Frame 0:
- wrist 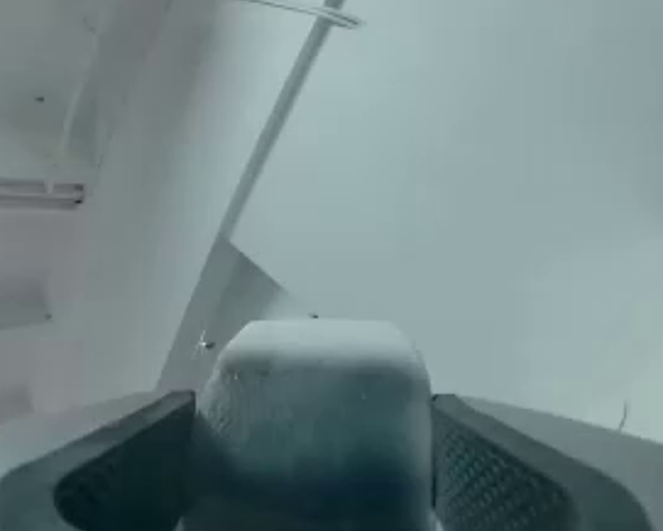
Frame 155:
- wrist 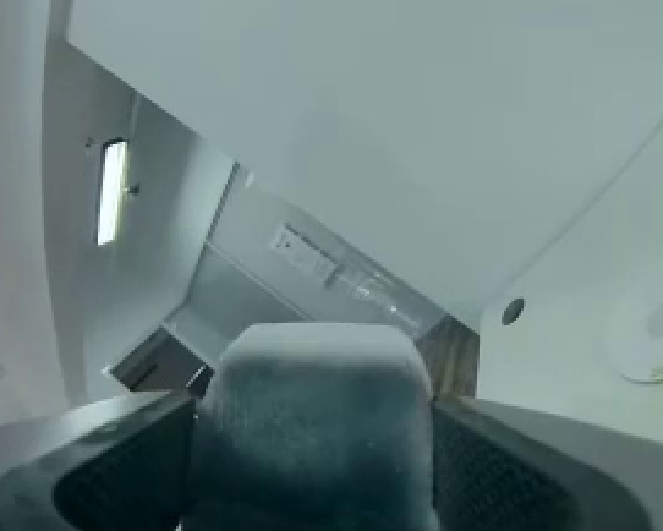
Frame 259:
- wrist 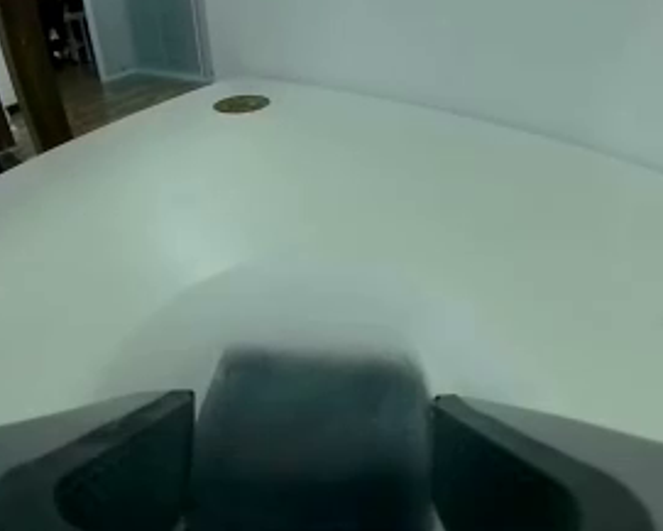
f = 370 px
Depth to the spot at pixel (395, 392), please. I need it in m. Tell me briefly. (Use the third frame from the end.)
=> Somewhere near 0.109 m.
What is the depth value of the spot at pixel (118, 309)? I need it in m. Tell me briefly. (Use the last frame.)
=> Looks like 0.160 m.
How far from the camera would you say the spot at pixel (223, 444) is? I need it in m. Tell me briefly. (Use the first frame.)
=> About 0.104 m.
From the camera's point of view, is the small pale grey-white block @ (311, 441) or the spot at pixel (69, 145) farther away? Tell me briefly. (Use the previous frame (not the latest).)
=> The spot at pixel (69, 145) is farther.
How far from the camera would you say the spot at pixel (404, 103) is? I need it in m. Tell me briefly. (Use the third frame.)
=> About 0.363 m.
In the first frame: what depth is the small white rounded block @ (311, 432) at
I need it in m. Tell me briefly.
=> Its depth is about 0.109 m.
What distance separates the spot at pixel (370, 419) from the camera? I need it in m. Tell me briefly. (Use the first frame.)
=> Depth: 0.110 m.
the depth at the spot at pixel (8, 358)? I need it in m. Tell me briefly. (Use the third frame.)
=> Close to 0.139 m.
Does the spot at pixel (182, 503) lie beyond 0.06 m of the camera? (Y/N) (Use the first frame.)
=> Y
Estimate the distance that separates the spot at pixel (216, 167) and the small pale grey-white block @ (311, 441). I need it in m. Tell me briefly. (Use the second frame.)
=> About 3.890 m.
